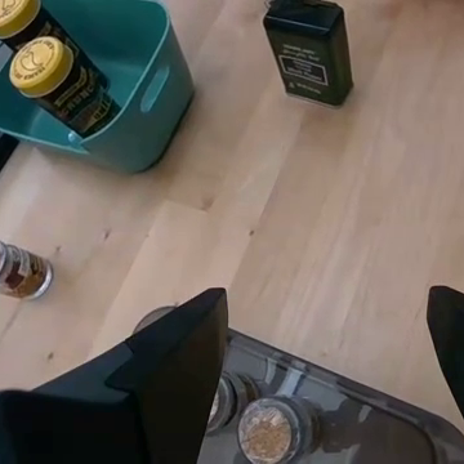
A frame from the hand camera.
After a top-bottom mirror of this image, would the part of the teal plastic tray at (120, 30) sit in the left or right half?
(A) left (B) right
A
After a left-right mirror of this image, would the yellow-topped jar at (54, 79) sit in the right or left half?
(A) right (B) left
A
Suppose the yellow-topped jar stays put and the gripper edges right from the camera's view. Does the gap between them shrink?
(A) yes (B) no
B
